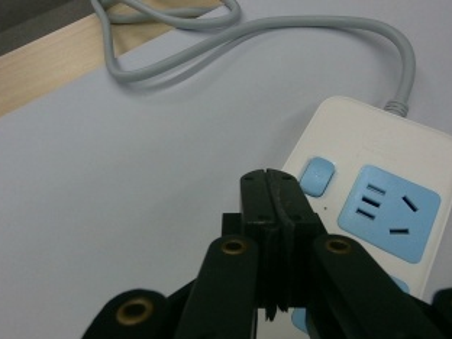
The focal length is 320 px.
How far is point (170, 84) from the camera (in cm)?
21.6
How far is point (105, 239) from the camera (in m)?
0.168
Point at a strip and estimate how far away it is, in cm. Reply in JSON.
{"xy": [397, 145], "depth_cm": 14.7}
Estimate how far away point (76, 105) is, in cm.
21.4
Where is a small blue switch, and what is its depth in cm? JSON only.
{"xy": [316, 176], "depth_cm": 14.2}
